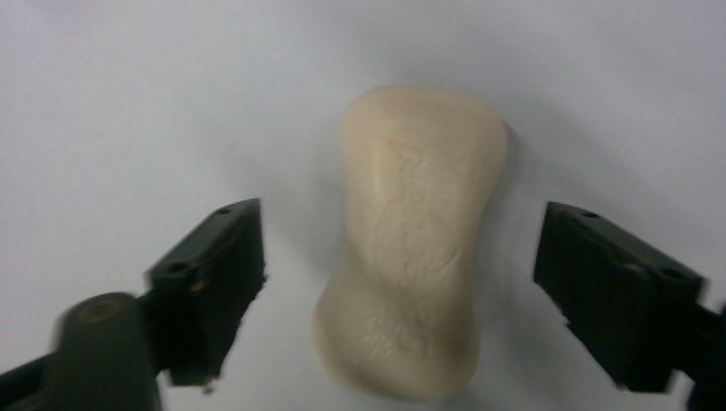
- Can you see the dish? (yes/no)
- no
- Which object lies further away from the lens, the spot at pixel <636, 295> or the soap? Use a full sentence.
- Looking at the spot at pixel <636, 295> and the soap, the one further back is the soap.
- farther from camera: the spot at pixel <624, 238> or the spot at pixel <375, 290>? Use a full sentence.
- Comparing the spot at pixel <624, 238> with the spot at pixel <375, 290>, the object at greater depth is the spot at pixel <375, 290>.
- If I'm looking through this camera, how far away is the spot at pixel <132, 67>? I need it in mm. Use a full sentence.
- The distance from the camera to the spot at pixel <132, 67> comes out to 140 millimeters.
